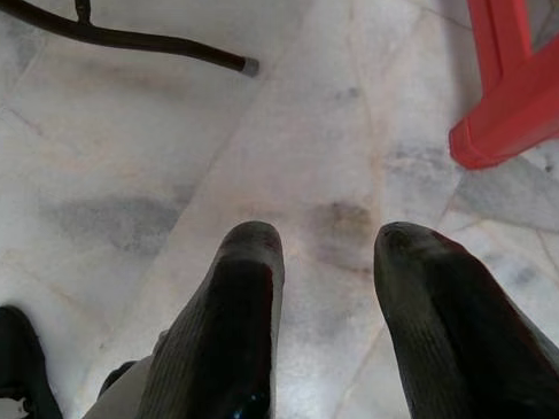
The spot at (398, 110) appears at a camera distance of 0.698 metres.
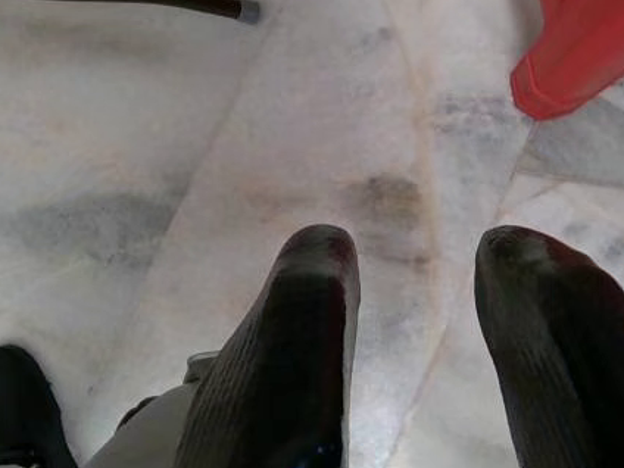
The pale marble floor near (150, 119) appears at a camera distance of 0.680 metres.
